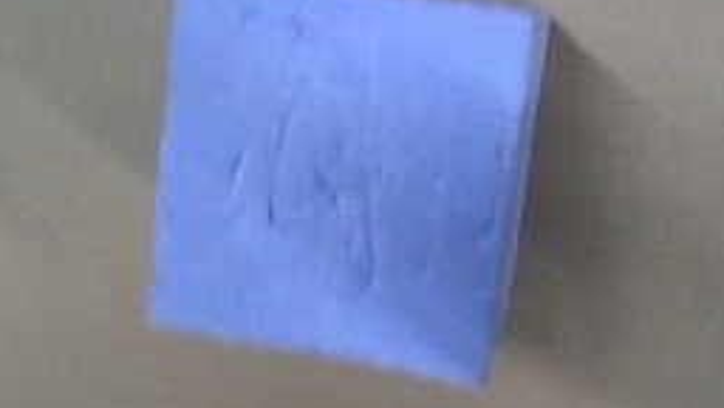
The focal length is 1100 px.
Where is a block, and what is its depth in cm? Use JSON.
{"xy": [349, 123], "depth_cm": 17.9}
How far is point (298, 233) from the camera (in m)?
0.182
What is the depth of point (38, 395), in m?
0.256
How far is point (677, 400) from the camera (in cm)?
24.1
